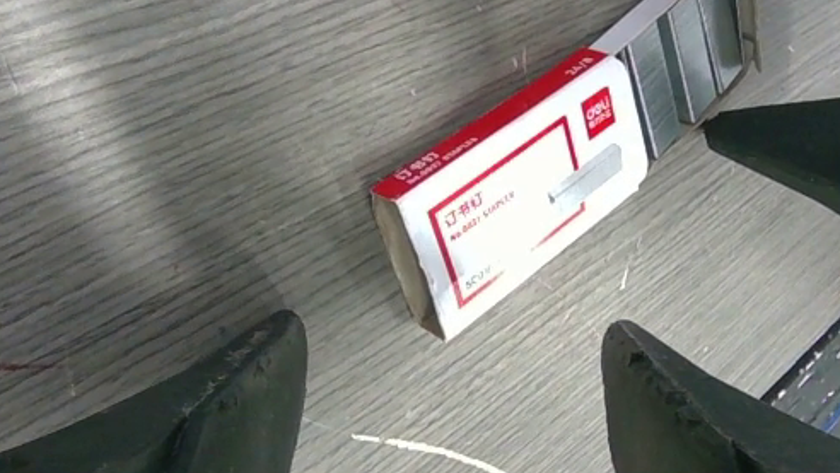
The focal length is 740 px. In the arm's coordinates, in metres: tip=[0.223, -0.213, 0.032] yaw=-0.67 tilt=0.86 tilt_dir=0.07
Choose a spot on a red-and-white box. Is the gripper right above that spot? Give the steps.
Red-and-white box: at (487, 205)
Going straight down, the gripper lands at: (385, 299)
Offset right in the image ≈ 0.017 m
Offset up in the image ≈ 0.021 m
Image right, in the arm's axes = (cos(yaw), sin(yaw)) = (cos(-0.67), sin(-0.67)) = (0.784, -0.621)
Image up, in the arm's axes = (-sin(yaw), cos(yaw)) = (0.621, 0.784)
Move = offset right × image right + offset up × image up = 0.017 × (0.784, -0.621) + 0.021 × (0.621, 0.784) = (0.026, 0.006) m
Goal = tip + move = (0.223, -0.213) + (0.026, 0.006) = (0.249, -0.207) m
Distance to move = √(0.026² + 0.006²) = 0.027 m
Lined up (within 0.02 m)? 0.027 ≥ 0.02, so no
